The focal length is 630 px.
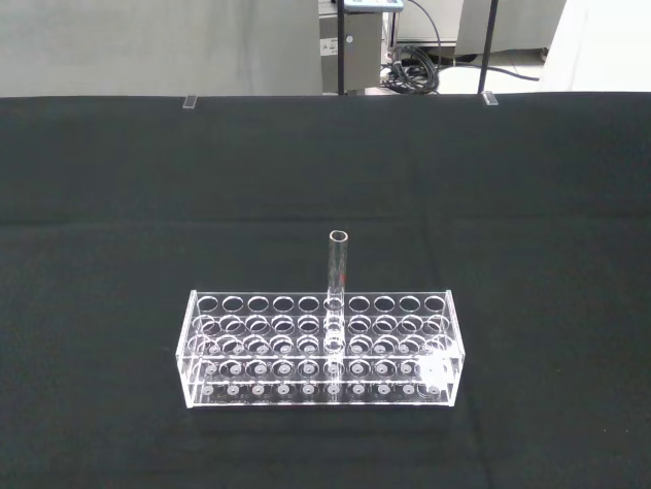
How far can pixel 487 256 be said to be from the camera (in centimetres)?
75.4

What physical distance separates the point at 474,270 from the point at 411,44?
6.963 feet

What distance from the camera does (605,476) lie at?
1.770 ft

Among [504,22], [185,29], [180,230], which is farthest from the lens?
[504,22]

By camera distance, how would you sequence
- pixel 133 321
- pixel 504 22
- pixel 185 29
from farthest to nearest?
pixel 504 22 > pixel 185 29 > pixel 133 321

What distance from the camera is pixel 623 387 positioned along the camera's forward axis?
24.03 inches

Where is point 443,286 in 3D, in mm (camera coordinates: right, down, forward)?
(134, 48, 714)

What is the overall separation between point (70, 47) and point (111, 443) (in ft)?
5.033

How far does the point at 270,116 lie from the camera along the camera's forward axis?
1012 mm

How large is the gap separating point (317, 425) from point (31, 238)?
0.437 metres

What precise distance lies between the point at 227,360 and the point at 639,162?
67.8cm

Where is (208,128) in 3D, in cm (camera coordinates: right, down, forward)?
(-18.1, -18.0, 97.9)

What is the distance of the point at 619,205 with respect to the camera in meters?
0.835

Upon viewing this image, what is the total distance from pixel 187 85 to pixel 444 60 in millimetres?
1272

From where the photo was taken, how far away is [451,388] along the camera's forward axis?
1.887ft

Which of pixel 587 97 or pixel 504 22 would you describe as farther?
pixel 504 22

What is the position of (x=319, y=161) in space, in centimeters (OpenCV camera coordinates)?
(-0.8, -12.0, 91.0)

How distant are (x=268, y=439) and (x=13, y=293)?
344 mm

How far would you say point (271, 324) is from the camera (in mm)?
588

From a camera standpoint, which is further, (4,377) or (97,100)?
(97,100)

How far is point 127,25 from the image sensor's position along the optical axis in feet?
5.857

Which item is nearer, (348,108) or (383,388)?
(383,388)

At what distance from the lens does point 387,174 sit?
0.887m
